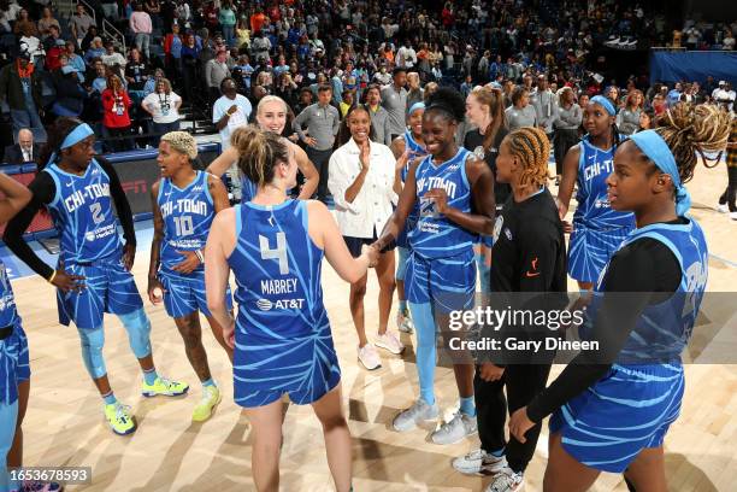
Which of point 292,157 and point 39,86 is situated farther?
point 39,86

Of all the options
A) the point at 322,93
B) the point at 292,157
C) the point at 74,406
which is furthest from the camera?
the point at 322,93

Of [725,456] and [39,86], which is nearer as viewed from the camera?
[725,456]

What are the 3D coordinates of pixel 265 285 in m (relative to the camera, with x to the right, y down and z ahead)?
(-0.38, 0.14, 2.19)

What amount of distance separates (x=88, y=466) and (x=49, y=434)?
1.53 feet

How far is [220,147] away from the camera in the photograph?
8.50 metres

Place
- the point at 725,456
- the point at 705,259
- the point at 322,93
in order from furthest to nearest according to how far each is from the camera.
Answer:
the point at 322,93, the point at 725,456, the point at 705,259

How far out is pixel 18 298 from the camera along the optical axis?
5.46 m

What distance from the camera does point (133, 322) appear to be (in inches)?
137

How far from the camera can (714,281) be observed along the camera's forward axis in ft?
18.2

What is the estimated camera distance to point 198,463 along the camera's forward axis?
10.3 ft

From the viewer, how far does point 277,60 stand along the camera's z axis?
12203mm

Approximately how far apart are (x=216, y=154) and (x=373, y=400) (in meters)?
5.72

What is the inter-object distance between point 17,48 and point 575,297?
950 cm

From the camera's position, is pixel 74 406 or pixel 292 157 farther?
pixel 74 406

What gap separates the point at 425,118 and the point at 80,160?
1.83 meters

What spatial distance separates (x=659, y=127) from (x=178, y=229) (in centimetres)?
244

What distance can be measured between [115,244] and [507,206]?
2223mm

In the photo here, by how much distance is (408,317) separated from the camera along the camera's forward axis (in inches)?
184

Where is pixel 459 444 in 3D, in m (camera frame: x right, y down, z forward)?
(0.49, 1.08, 3.22)

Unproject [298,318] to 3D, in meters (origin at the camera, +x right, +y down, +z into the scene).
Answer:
(-0.27, 0.28, 2.25)

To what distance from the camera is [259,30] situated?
1328 centimetres

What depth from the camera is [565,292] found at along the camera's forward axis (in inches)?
96.0
